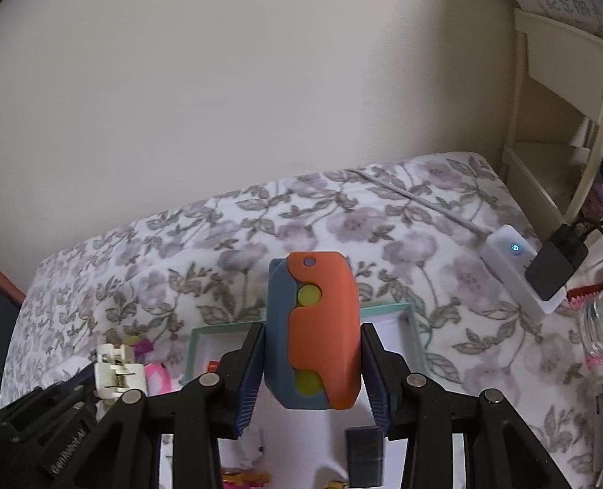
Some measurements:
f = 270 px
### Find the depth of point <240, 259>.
35.7 centimeters

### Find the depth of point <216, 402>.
7.2 centimeters

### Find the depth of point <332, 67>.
32.9 centimeters

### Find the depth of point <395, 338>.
24.0 centimeters

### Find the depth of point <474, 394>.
18.2 centimeters

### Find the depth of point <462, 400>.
6.6 centimeters

